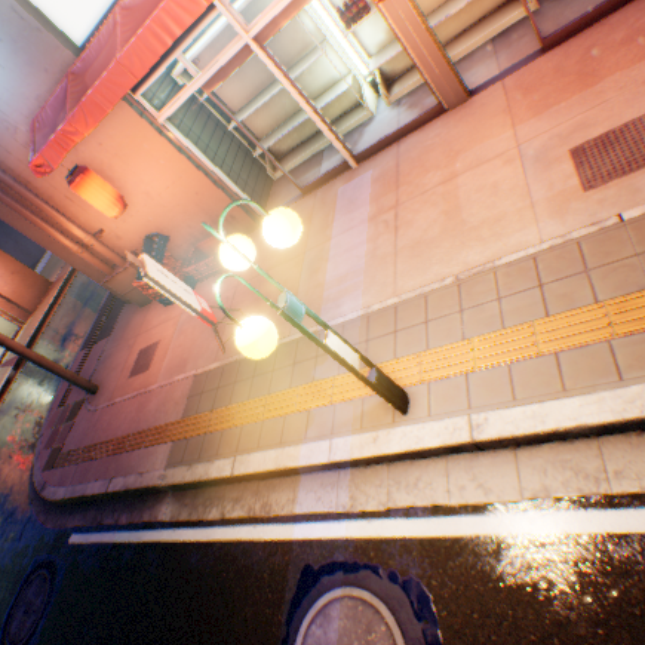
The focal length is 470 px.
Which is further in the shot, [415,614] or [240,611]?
[240,611]

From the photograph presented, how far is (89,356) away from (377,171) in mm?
7846

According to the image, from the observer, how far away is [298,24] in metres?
7.36

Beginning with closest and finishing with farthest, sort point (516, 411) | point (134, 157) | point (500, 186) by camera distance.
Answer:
1. point (516, 411)
2. point (500, 186)
3. point (134, 157)

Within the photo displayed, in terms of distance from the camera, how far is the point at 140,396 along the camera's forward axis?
7.82 metres

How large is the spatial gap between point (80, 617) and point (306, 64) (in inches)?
337

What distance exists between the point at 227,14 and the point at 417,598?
6.53 metres

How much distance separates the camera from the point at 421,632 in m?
3.55

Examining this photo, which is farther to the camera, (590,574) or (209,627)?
(209,627)

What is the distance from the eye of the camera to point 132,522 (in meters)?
6.38

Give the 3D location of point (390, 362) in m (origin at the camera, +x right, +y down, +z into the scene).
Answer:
(0.63, 0.38, 4.76)

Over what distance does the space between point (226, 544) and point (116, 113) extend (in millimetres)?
6199

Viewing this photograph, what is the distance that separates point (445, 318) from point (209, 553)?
3.54 meters

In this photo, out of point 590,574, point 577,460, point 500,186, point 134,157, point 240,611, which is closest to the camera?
point 590,574

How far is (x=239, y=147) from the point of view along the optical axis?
28.4 ft

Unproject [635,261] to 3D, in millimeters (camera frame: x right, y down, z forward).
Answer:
(2309, -471, 3829)

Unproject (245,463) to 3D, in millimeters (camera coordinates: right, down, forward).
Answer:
(-887, 1552, 5292)

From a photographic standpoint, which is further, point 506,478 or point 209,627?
point 209,627

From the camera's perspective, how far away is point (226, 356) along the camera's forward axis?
678 cm

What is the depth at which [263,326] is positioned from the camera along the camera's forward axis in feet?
9.74

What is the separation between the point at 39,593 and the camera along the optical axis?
688cm

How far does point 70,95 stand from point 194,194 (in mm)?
2477

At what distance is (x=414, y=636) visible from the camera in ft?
11.7
